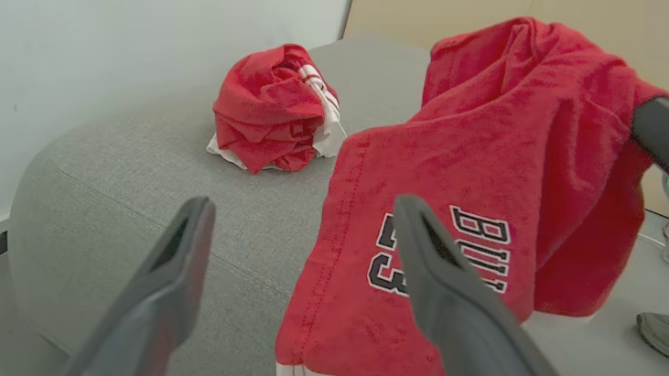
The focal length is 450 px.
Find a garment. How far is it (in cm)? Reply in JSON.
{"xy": [277, 105], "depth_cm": 41.5}
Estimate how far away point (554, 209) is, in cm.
19.9
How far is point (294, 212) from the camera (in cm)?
43.9
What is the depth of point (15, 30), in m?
0.626
